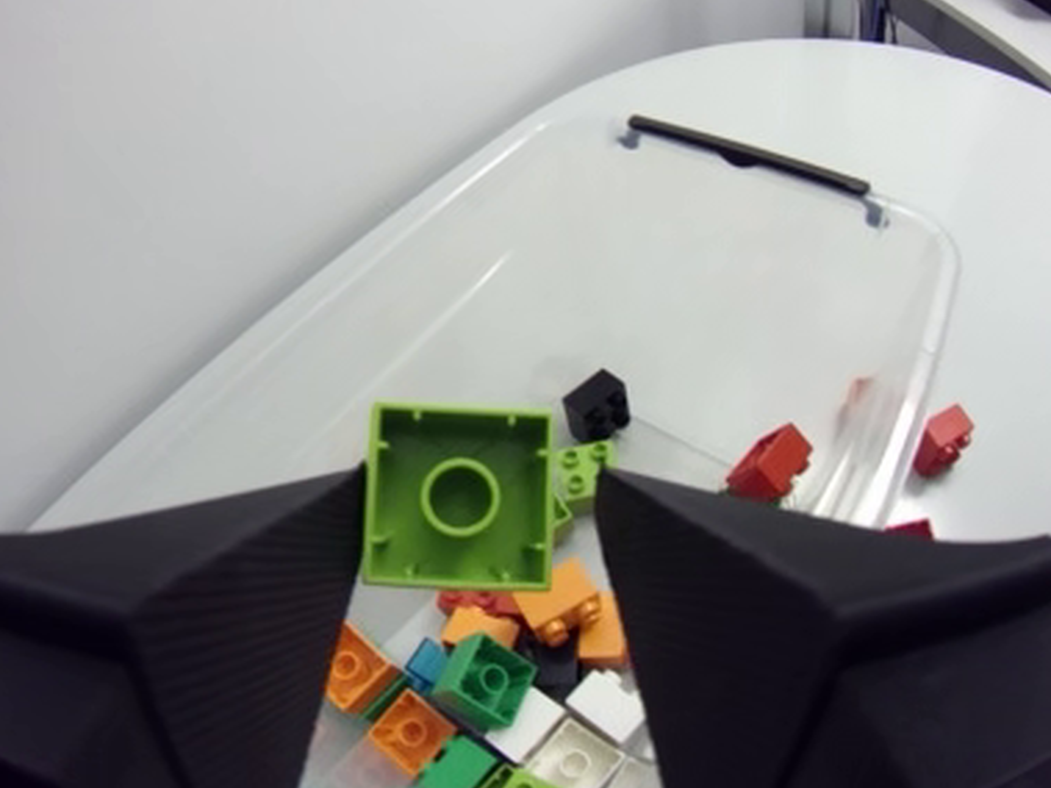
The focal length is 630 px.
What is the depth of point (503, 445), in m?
0.116
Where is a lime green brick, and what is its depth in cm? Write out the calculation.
Position in the image: (458, 495)
Opposite edges: (456, 586), (465, 408)
Span in the image = sqrt((465 - 456)^2 + (586 - 408)^2) = 178 px
Physical span: about 3.4 cm
Depth = focal length * physical span / span in the image = 630 * 3.4 / 178 = 12.0 cm
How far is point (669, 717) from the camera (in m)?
0.069
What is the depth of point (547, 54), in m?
0.656
